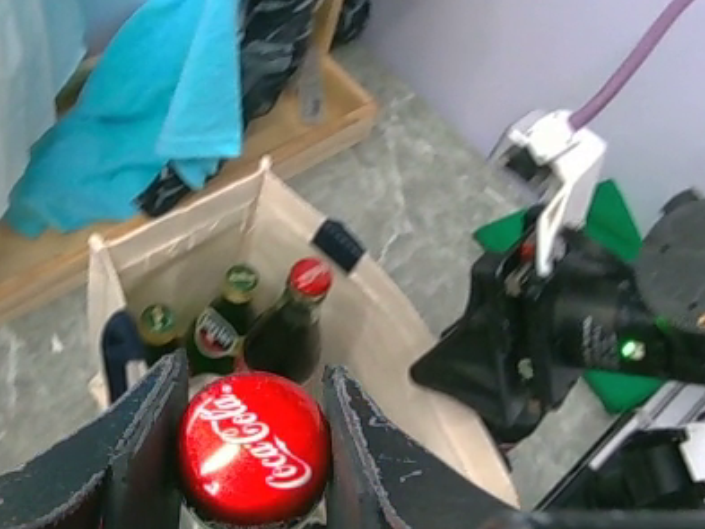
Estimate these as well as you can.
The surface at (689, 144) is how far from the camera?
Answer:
0.810m or so.
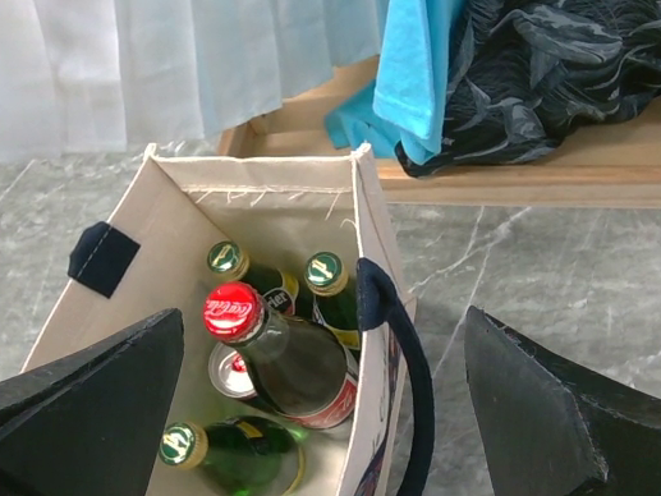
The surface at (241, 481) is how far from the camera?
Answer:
0.353m or so.
